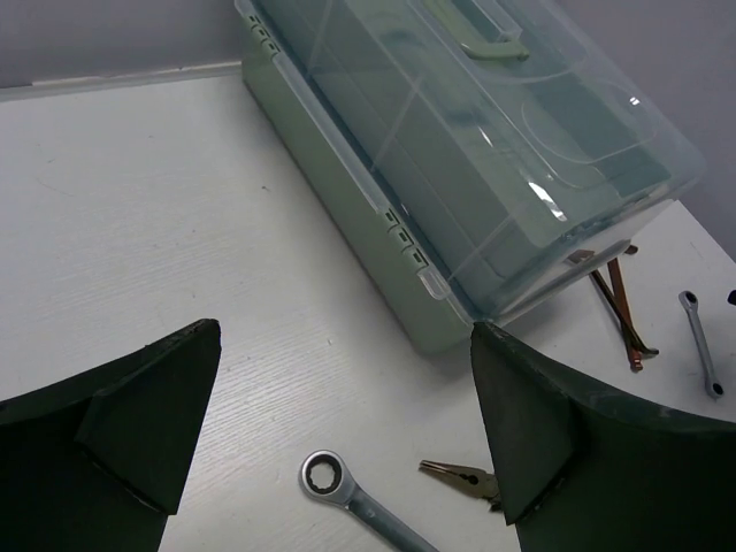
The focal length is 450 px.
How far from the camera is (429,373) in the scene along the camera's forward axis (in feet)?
1.384

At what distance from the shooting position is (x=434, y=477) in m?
0.378

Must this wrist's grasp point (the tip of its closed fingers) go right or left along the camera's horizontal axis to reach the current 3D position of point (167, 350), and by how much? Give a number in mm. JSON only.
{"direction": "left", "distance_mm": 43}

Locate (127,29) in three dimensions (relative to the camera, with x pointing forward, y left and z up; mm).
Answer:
(462, 240, 260)

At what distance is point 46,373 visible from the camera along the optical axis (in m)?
0.332

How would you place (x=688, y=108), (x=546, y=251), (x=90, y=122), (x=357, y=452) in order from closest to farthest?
(x=546, y=251), (x=357, y=452), (x=90, y=122), (x=688, y=108)

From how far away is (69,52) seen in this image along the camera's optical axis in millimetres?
454

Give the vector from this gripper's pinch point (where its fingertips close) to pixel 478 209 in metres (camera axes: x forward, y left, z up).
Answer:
(0.136, -0.081, 0.061)

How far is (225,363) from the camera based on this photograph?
372 mm

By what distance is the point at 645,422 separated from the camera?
0.216 ft

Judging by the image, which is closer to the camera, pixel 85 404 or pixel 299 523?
pixel 85 404

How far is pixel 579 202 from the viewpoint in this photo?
0.271 m

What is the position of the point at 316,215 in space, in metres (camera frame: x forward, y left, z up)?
(0.466, 0.044, 0.067)

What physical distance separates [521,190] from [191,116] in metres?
0.369

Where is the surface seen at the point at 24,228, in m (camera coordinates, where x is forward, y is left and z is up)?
(0.377, 0.282, 0.044)

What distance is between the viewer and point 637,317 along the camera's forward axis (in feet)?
1.756

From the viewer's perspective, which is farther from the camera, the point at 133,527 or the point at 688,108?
the point at 688,108

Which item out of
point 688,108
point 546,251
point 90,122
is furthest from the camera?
point 688,108

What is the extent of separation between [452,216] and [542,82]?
116mm

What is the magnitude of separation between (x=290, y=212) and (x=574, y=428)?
0.408 m

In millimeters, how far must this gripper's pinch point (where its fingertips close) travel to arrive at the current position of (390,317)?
289

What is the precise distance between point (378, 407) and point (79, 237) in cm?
29.7

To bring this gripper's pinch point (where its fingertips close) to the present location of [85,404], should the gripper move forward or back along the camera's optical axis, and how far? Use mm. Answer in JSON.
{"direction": "back", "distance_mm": 70}

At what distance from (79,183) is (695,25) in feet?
2.674

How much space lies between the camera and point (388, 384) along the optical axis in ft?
1.328

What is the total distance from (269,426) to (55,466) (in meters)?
0.301

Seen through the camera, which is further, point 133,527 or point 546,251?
point 546,251
